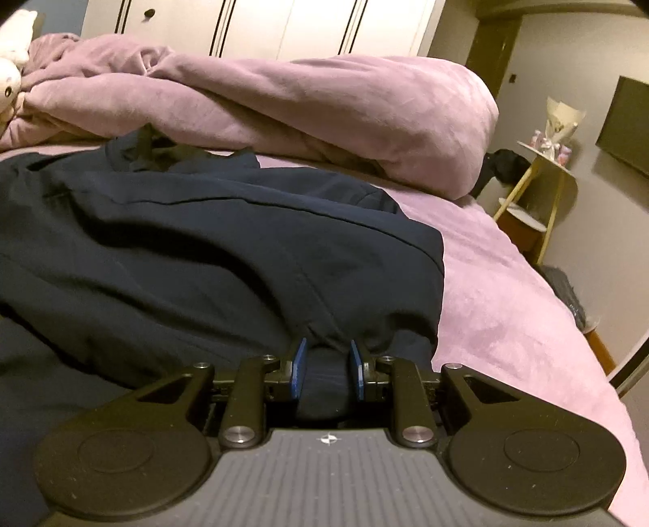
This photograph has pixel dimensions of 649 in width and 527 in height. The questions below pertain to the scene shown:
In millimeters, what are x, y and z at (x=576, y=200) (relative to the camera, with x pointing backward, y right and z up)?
(-1324, 1503, 450)

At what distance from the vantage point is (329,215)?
19.3cm

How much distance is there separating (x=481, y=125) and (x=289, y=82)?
33.4cm

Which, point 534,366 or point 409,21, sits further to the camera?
point 409,21

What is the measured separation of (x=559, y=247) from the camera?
1.46 meters

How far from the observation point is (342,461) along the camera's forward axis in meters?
0.05

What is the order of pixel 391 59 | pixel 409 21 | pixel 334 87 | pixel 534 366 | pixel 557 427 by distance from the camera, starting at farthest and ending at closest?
pixel 409 21 > pixel 391 59 > pixel 334 87 > pixel 534 366 > pixel 557 427

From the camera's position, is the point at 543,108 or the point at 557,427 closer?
the point at 557,427

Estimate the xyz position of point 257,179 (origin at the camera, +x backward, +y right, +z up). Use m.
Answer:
(-0.266, -0.066, 0.088)

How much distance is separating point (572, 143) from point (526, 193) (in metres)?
0.54

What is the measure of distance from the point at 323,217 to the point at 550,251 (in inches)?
76.84

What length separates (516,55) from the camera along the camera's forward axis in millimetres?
1764

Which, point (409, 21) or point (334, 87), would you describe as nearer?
point (334, 87)

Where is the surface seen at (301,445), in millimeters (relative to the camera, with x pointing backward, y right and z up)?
(-54, -6, -35)

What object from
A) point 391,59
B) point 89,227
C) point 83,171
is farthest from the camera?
point 391,59

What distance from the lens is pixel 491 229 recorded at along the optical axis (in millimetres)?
446

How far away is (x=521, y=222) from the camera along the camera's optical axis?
1607 mm

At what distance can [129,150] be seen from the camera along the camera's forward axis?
28.8cm

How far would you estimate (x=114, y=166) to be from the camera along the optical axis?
269mm

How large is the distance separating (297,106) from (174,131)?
8.12 inches

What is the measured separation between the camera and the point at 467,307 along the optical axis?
24.1 cm

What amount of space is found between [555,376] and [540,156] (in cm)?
174.5

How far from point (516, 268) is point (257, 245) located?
344 mm
